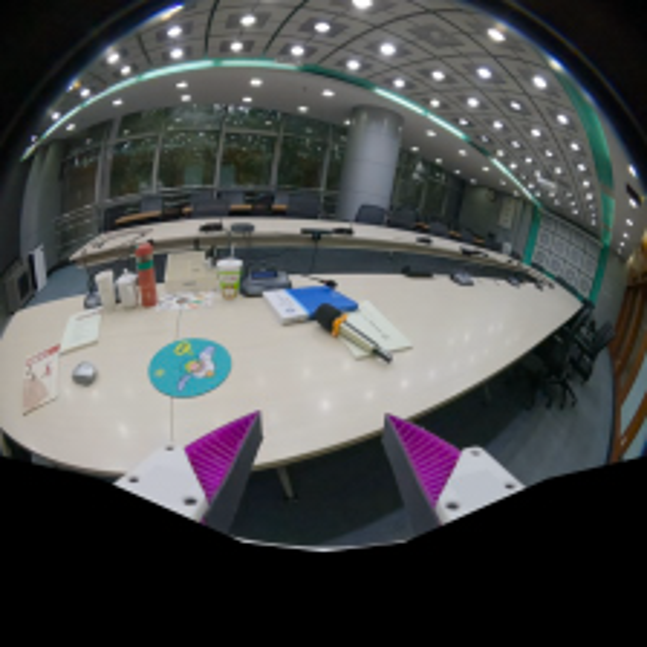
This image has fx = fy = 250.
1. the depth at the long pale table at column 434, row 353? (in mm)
756
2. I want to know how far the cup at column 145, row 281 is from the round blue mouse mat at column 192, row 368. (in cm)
41.3
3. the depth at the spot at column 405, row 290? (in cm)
123.3
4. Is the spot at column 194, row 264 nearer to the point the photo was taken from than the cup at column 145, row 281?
No.
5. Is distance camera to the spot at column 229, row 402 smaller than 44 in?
Yes.
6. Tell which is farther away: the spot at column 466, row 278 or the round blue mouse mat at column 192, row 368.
spot at column 466, row 278
